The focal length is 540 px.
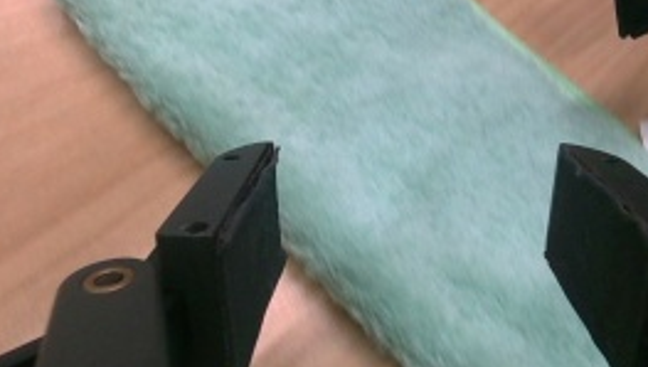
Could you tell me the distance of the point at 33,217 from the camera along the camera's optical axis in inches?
6.16

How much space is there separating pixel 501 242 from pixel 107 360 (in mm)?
123

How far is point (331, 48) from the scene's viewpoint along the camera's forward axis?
0.616ft

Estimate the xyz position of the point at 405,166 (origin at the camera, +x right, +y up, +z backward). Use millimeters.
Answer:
(26, 5, -164)

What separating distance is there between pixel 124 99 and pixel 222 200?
0.376 ft

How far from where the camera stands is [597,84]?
8.12 inches

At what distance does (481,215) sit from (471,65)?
0.062 m

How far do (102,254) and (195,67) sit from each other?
0.064m

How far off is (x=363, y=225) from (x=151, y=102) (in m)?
0.076

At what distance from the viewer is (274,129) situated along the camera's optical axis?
166 mm

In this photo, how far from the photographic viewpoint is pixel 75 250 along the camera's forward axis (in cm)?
15.2

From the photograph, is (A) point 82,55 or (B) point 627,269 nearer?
(B) point 627,269

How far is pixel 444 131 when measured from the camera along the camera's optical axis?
0.568 feet

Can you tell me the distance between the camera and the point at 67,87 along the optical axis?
18.1 cm

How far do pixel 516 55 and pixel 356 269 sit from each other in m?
0.110

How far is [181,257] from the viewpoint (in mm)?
72

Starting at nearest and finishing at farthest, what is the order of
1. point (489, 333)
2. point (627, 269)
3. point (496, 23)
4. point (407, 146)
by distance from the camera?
point (627, 269) < point (489, 333) < point (407, 146) < point (496, 23)

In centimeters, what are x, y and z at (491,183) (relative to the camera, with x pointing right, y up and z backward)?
(5.3, 0.0, -16.5)

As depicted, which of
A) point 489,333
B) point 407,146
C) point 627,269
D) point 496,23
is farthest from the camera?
point 496,23

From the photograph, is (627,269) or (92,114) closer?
(627,269)

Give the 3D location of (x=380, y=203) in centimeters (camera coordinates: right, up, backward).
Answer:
(1.7, -0.6, -15.6)

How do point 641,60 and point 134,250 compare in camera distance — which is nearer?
point 134,250

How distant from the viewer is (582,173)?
85mm
